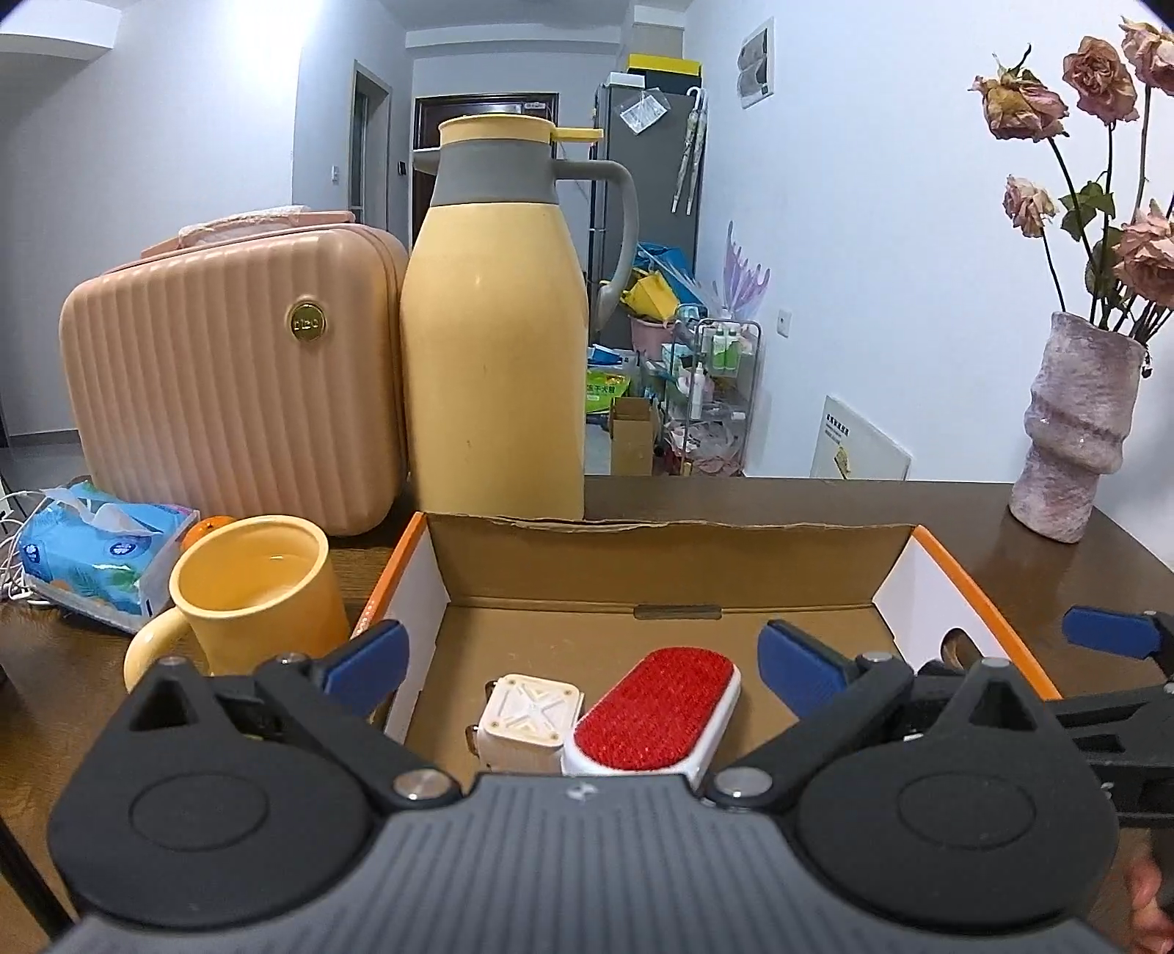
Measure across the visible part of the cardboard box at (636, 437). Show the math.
True size ≈ 17.3 cm
Edges: (610, 437), (655, 437)
Apparent size = 655 - 610 = 45 px
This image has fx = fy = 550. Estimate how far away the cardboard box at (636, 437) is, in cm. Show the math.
Depth = focal length · true size / apparent size = 550 · 17.3 / 45 = 211.4 cm
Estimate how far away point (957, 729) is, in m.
0.065
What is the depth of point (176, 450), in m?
0.339
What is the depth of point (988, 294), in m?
0.767
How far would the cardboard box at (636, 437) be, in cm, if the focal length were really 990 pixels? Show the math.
Depth = focal length · true size / apparent size = 990 · 17.3 / 45 = 380.6 cm
